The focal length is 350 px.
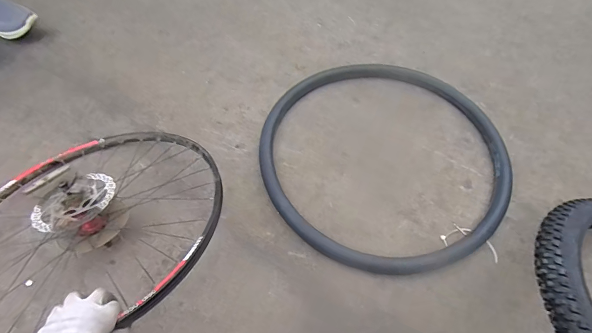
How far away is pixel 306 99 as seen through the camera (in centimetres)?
104.7

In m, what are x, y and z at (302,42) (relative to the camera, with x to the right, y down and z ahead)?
(0.023, -0.417, 1.175)

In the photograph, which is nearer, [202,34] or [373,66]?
[373,66]

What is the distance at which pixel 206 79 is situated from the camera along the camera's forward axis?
42.90 inches

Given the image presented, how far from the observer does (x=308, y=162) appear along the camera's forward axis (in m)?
0.934

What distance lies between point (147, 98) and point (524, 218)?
1.090 meters

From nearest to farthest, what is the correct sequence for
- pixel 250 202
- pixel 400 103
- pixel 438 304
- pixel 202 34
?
pixel 438 304
pixel 250 202
pixel 400 103
pixel 202 34

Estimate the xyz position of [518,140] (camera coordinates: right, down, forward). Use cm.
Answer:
(63.8, -7.5, 100.0)

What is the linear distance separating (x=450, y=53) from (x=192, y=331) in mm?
1069

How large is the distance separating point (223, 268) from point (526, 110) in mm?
991

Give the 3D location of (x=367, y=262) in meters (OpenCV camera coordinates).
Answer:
(0.159, 0.215, 0.781)

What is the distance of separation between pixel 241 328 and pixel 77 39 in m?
1.062

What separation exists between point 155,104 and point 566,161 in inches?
46.16

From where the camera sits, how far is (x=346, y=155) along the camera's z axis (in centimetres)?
95.8

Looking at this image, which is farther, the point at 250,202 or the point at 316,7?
the point at 316,7

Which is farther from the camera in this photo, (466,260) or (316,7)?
(316,7)

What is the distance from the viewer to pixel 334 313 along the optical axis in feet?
2.425

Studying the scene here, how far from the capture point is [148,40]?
3.790 feet

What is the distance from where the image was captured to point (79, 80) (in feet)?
3.499

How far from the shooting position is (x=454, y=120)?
1008mm

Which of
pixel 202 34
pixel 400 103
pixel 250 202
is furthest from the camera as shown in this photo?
pixel 202 34

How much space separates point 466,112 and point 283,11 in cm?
70.9

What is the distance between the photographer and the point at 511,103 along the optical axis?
1.076 meters
